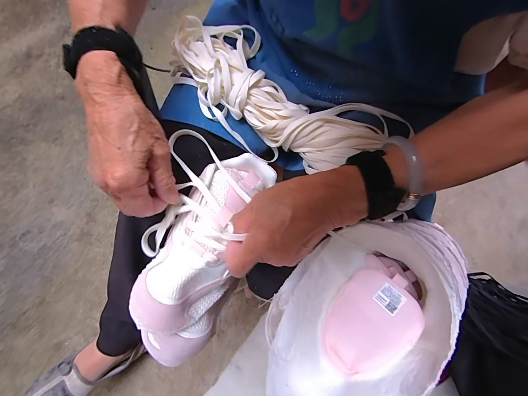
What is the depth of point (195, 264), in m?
0.242
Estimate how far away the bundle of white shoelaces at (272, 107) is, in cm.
32.0
